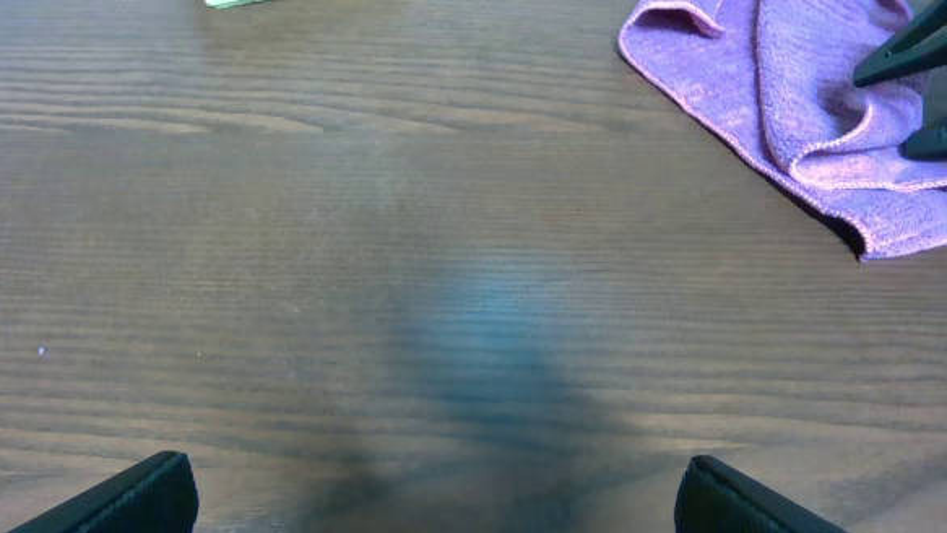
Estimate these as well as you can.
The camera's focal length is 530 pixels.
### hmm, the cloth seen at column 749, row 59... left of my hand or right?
right

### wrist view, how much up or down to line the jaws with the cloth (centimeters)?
up 6.0 cm

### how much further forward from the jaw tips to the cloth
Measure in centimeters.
roughly 28.6 cm

